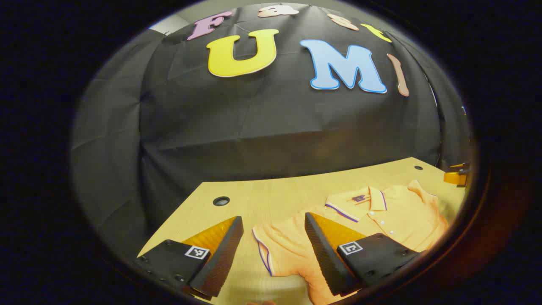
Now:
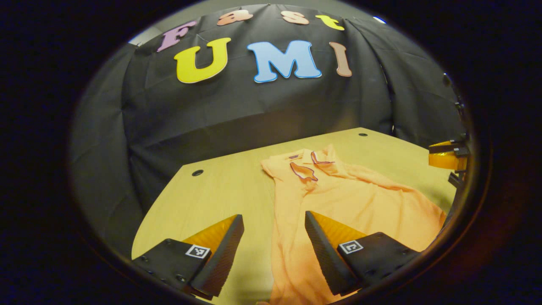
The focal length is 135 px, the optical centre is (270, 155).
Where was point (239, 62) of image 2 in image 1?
[289, 59]
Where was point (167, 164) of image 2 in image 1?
[184, 176]
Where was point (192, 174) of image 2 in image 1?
[215, 201]
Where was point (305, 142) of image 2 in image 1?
[363, 175]
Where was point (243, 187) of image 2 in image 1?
[293, 246]
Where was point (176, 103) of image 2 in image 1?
[204, 102]
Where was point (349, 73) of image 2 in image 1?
[407, 92]
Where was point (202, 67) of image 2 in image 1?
[242, 58]
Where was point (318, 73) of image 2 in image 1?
[383, 89]
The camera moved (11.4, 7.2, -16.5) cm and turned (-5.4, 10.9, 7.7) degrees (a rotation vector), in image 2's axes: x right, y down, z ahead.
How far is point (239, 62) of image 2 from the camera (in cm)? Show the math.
In image 1: (289, 59)
Lens distortion: too large to triangulate
Depth ≈ 55.5 cm
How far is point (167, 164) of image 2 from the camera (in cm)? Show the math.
In image 1: (184, 176)
Lens distortion: too large to triangulate
Depth ≈ 69.6 cm
